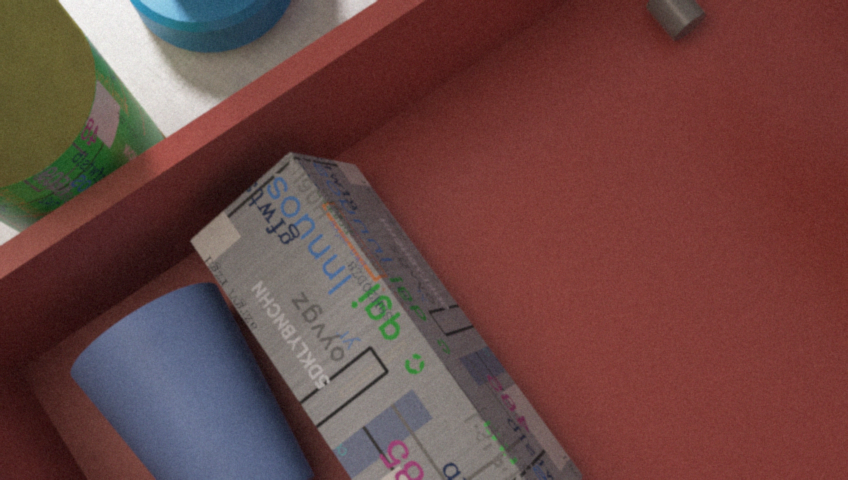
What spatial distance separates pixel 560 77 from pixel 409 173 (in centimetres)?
10.4

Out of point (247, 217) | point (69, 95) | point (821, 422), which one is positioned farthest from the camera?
point (821, 422)

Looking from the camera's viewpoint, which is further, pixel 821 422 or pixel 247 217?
pixel 821 422

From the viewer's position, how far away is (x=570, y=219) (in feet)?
1.762

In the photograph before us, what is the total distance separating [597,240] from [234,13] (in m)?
0.235

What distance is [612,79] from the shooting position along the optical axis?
0.556m

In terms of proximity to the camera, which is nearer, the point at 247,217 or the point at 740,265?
the point at 247,217

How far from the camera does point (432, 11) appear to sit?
45.6cm

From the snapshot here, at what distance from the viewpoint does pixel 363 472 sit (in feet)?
1.422

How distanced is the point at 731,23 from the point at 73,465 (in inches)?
17.25

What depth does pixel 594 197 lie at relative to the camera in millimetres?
540

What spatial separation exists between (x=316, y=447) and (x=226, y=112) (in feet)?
0.612

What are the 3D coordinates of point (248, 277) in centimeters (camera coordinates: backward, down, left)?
(-45.1, 1.7, 8.2)

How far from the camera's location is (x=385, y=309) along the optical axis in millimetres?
430

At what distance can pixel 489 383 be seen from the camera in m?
0.457

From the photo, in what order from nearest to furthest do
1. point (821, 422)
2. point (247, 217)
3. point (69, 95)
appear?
1. point (69, 95)
2. point (247, 217)
3. point (821, 422)

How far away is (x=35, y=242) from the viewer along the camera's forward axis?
16.32 inches

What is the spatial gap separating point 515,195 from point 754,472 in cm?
19.3

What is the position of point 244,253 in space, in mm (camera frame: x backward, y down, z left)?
(-452, 6, 84)

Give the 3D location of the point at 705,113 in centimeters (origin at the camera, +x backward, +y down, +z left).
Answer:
(-55.1, -7.2, -16.0)

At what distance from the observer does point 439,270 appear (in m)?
0.531

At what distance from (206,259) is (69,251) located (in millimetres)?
61
